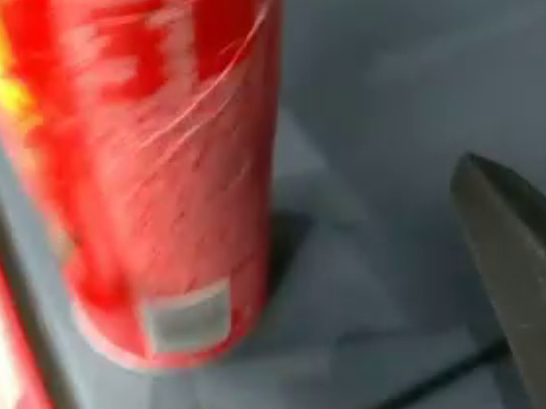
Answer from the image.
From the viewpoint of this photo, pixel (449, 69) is 28.5 cm away.
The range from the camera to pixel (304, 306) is 21.7 cm.
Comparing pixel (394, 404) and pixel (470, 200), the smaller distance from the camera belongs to pixel (470, 200).
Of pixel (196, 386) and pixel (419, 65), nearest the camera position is pixel (196, 386).
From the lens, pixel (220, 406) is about 19.4 cm away.
